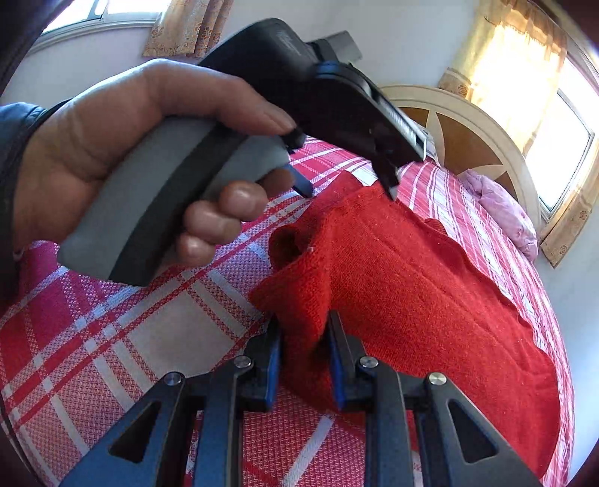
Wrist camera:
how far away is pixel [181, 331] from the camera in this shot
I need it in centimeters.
From the lens, pixel [181, 331] is about 9.0 cm away.

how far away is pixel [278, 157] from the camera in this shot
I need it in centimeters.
From the lens, pixel [278, 157] is about 9.4 cm away.

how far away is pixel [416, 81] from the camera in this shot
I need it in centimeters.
From the lens, pixel [416, 81] is about 113.6 cm away.

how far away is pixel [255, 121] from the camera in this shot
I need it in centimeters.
From the lens, pixel [255, 121] is about 7.0 cm away.

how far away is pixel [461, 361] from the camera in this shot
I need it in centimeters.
From the lens, pixel [461, 361] is about 12.6 cm away.

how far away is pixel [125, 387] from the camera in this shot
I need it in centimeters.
From the lens, pixel [125, 387] is about 6.0 cm away.

